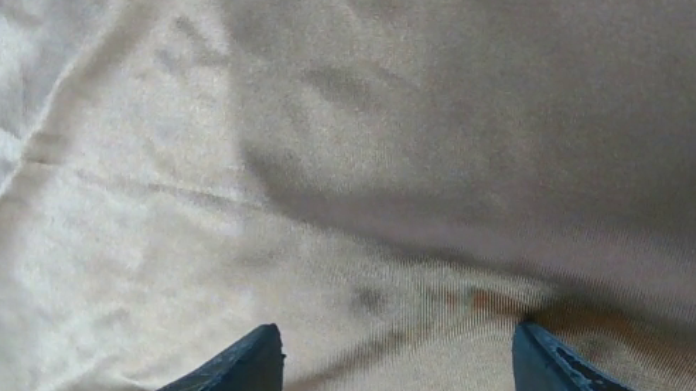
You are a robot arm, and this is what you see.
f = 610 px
How big is the gap between the gripper tips and the cloth at (382, 128)? Reply in plain English.
Answer:
Looks like 5.0 centimetres.
